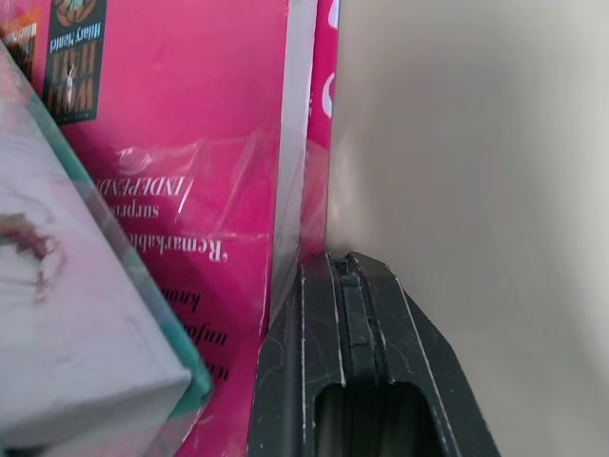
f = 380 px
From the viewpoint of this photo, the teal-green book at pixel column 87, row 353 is 6 cm away.
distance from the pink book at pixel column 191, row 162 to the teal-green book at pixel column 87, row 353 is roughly 5 cm
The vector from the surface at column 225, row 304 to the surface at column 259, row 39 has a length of 6 cm.
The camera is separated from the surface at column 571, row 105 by 8 cm.
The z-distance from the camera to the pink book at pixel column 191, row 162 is 9 cm.
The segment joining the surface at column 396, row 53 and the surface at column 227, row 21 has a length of 4 cm.
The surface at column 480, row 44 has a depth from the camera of 9 cm.
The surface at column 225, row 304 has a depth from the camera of 8 cm.
